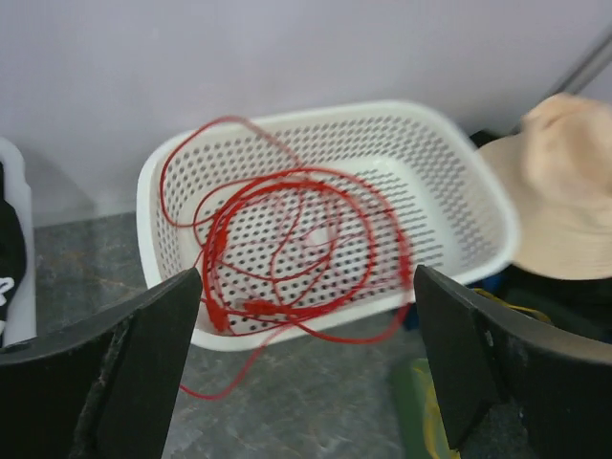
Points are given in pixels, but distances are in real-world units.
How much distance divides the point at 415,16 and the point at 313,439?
1.416ft

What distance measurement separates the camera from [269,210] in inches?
17.77

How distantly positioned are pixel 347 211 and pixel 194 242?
184 mm

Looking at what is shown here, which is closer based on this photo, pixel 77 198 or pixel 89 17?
pixel 89 17

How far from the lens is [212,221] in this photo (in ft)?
1.429

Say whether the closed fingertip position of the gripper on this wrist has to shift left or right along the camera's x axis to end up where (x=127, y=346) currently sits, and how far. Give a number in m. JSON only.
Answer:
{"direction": "left", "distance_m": 0.043}

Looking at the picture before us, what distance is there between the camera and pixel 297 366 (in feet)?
1.257

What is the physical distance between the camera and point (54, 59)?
29.2 cm

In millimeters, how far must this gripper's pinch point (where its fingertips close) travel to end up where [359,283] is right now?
268

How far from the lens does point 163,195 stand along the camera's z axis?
371mm

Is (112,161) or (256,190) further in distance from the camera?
(256,190)

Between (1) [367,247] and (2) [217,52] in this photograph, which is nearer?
(2) [217,52]

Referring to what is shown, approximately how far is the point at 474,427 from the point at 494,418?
0.013 metres

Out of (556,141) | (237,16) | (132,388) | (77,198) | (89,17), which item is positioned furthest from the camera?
(556,141)

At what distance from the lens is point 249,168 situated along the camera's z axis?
17.84 inches

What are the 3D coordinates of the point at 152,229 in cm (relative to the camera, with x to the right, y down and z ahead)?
(-14.4, -0.2, 33.7)

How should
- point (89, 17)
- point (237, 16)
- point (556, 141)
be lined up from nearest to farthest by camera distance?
point (89, 17), point (237, 16), point (556, 141)

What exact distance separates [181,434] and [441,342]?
29.6cm

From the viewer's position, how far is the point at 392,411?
15.09 inches

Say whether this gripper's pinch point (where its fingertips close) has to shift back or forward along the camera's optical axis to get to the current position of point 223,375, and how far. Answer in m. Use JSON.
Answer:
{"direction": "forward", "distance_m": 0.212}

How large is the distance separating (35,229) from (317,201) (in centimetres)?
31.0

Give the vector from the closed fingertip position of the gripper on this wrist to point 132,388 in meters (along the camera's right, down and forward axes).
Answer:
(-0.043, 0.021, -0.057)

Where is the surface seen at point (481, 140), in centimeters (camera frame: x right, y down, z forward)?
(26.3, -14.1, 57.7)

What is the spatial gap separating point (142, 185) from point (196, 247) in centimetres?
9.2

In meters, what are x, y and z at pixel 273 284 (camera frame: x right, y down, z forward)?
(-0.040, 0.057, 0.403)

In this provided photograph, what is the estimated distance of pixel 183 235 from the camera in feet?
1.362

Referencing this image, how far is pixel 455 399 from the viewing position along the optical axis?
0.355ft
